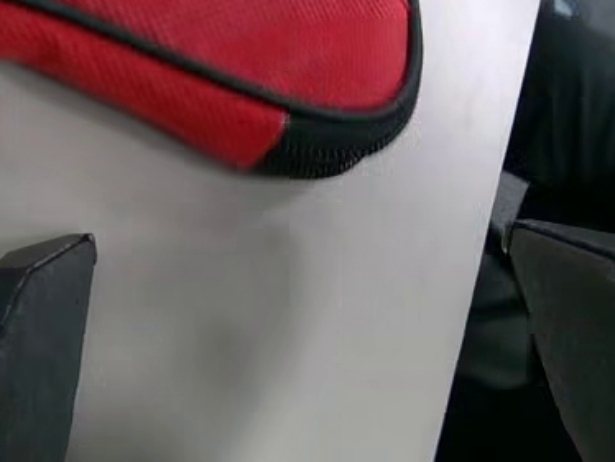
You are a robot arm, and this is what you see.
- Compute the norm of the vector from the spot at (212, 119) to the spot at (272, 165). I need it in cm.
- Around 1.8 centimetres, point to point.
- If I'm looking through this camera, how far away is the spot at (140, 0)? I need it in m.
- Depth: 0.101 metres.
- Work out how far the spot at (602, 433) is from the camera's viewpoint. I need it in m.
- Around 0.087 metres.
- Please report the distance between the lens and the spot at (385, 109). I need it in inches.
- Close to 5.2 inches.
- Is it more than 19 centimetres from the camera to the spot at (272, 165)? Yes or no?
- no
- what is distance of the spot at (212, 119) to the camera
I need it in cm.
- Estimated at 11.1 centimetres.
